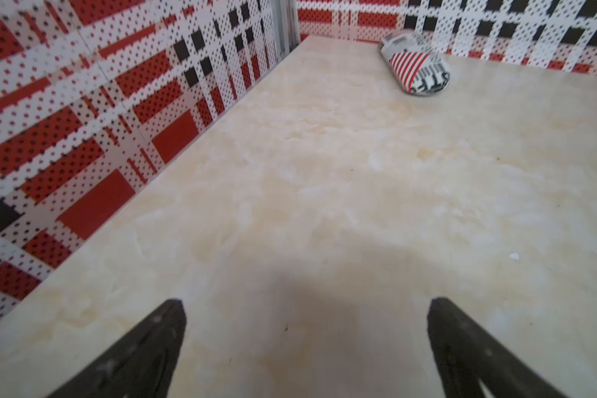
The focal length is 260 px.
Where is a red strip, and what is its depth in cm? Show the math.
Position in the image: (146, 32)
Edges: (100, 55), (155, 27)
Span in the image = √((155 - 100)² + (55 - 27)²) = 62 px
Real span ≈ 6.4 cm
Distance from the camera = focal length × real span / span in the image = 260 × 6.4 / 62 = 26.8 cm
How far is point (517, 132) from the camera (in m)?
0.279
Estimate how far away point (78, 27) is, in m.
0.227
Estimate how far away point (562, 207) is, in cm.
21.7
